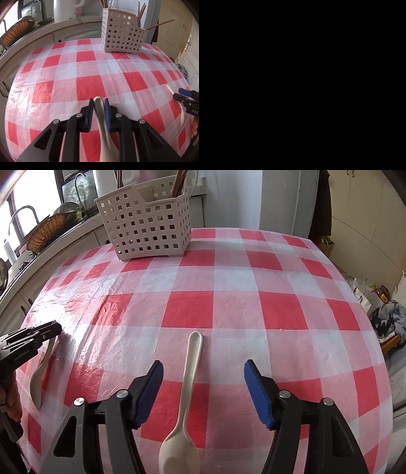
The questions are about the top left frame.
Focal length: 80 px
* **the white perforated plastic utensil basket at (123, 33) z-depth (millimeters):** 190
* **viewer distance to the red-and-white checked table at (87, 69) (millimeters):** 186
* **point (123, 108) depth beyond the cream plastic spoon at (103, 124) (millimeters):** 27
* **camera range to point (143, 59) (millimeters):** 242
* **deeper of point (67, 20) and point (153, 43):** point (153, 43)
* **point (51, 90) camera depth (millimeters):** 143
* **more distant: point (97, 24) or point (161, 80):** point (97, 24)
